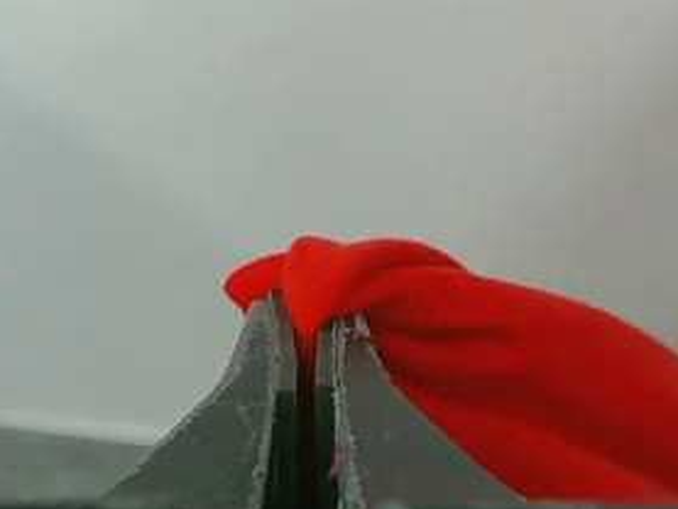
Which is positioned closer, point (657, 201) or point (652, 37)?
point (652, 37)

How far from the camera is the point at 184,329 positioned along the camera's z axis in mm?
758

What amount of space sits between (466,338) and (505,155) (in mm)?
412

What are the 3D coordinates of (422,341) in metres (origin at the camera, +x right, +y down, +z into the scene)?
(0.013, 0.014, 0.155)

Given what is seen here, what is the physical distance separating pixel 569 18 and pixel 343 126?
152 mm

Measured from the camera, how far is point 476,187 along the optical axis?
578 millimetres

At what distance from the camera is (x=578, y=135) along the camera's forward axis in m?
0.53

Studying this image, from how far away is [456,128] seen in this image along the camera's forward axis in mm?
554

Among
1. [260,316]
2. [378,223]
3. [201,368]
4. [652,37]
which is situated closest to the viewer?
[260,316]

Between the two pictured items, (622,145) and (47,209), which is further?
(47,209)

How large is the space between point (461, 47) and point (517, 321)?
379mm

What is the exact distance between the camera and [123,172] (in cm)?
65.9

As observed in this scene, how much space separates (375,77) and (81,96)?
0.20m

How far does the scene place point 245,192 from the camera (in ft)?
2.09

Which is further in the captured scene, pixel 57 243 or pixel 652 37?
pixel 57 243

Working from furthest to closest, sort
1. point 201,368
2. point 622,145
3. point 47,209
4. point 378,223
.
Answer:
1. point 201,368
2. point 47,209
3. point 378,223
4. point 622,145

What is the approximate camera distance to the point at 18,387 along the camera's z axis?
0.89 m

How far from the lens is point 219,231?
671mm

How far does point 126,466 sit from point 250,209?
0.33m

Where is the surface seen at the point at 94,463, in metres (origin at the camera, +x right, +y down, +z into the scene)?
(-0.219, 0.186, 0.863)

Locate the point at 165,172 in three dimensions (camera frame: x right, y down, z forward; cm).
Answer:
(-11.8, -5.6, 64.7)

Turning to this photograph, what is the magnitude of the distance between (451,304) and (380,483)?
0.246 ft

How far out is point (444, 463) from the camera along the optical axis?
0.09 m
